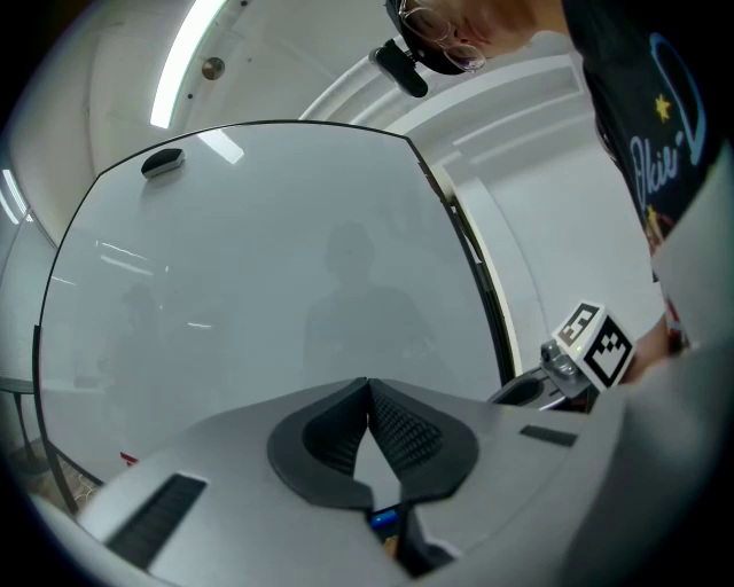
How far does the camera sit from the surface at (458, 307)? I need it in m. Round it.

0.29 m.

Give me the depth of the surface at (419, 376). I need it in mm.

236 mm.

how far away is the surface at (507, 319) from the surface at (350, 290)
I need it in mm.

557 mm.

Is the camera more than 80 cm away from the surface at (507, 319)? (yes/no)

No.

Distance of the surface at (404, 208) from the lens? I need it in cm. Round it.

34 cm.

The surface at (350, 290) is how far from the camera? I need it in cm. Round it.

25 cm.

